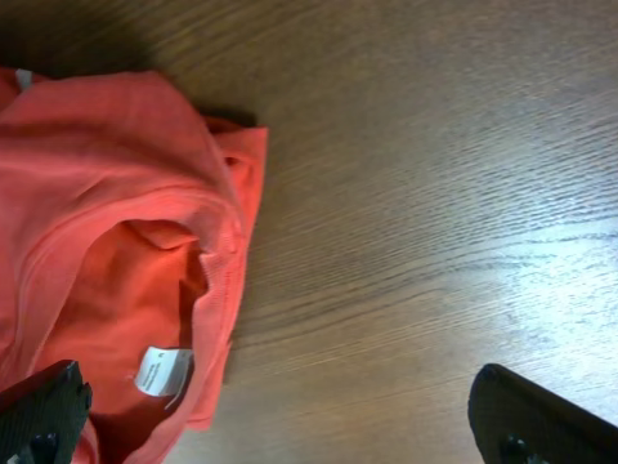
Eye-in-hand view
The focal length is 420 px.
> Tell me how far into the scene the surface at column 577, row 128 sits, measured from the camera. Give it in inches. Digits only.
8.5
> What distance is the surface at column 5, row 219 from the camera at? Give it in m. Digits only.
0.165
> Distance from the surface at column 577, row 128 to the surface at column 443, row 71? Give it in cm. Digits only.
7.4
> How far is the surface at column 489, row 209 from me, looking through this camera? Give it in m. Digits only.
0.234
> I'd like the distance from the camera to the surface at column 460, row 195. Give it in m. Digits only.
0.230
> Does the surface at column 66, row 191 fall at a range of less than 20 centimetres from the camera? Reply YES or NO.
YES.
